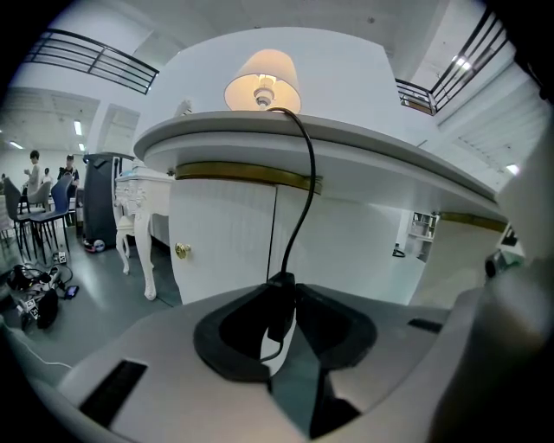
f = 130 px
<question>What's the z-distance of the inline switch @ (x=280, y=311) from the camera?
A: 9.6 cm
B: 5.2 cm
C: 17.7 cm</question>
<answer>A</answer>
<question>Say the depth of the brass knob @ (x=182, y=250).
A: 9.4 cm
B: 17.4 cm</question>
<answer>B</answer>
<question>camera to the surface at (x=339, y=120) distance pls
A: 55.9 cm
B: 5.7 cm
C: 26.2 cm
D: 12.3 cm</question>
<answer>A</answer>
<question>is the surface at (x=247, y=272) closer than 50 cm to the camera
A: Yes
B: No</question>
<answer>A</answer>
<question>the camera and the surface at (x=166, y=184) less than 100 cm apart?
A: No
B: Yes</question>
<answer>B</answer>
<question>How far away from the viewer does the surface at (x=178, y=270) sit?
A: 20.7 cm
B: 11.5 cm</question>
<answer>A</answer>
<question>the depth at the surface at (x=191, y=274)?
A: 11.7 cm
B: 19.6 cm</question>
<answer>B</answer>
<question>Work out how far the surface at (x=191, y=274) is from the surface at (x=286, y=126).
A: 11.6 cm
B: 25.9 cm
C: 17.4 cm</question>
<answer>B</answer>
